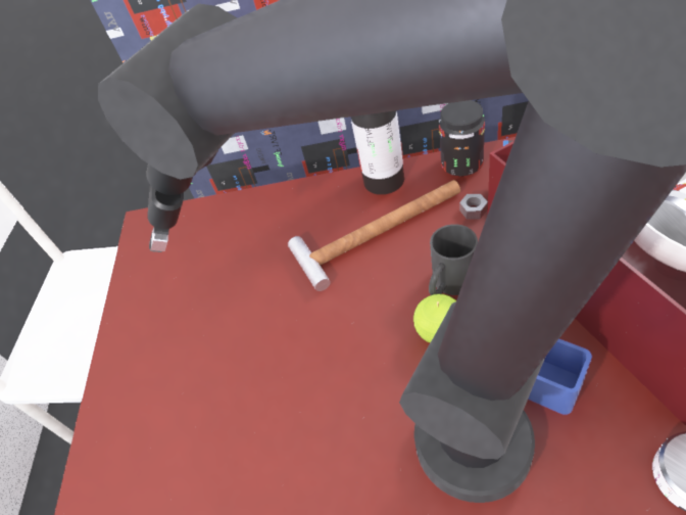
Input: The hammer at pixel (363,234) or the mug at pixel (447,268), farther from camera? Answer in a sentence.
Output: It's the hammer.
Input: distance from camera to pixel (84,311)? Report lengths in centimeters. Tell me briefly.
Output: About 136.2 centimetres from the camera.
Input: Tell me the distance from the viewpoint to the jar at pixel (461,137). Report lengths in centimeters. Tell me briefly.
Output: 93.9 centimetres from the camera.
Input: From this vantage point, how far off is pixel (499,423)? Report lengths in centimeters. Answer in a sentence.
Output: Pixel (499,423) sits about 50.8 centimetres away.
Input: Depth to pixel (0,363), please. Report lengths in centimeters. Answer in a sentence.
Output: The depth is 157.0 centimetres.
